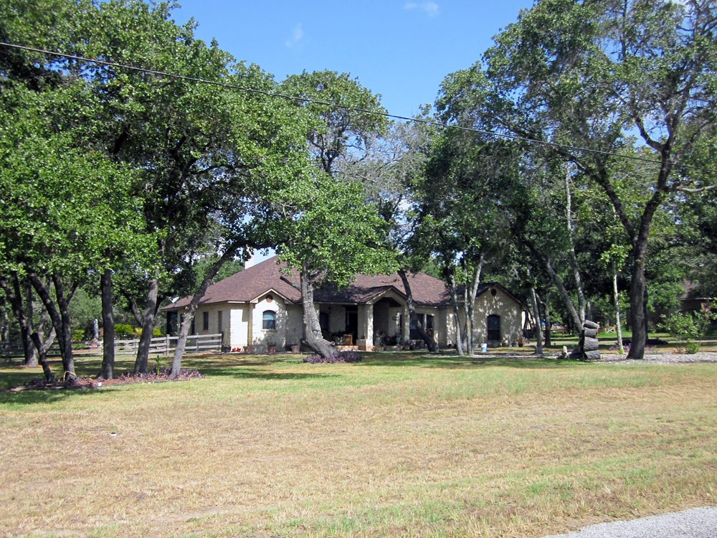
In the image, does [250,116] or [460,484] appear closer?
[460,484]

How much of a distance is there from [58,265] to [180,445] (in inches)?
214

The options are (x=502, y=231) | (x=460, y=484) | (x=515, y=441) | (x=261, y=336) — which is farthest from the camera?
(x=261, y=336)

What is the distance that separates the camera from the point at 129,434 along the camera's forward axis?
10219 millimetres

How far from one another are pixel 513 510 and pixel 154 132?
14.2 metres

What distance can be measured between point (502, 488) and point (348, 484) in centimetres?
181

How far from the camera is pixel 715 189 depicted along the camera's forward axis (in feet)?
83.9

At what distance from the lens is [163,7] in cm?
1705

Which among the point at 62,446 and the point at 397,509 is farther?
the point at 62,446

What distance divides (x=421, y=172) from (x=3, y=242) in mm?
19977

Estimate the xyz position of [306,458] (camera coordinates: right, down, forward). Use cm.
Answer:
(-74, 270, 846)

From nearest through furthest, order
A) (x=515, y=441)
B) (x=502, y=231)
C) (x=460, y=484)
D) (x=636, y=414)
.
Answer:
(x=460, y=484), (x=515, y=441), (x=636, y=414), (x=502, y=231)

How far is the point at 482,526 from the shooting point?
5.38 metres

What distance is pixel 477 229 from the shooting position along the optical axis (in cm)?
2531

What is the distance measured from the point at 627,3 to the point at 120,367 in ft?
80.9

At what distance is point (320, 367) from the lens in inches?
948

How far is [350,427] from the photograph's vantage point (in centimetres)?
1073

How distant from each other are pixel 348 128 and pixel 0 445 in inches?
862

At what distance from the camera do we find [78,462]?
27.6 ft

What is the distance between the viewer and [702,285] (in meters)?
48.1

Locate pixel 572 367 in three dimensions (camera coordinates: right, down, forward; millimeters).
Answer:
(7759, 3574, 21516)

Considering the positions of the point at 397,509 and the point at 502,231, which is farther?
the point at 502,231

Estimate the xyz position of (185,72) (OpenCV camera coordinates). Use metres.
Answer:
(-4.58, -5.21, 15.71)
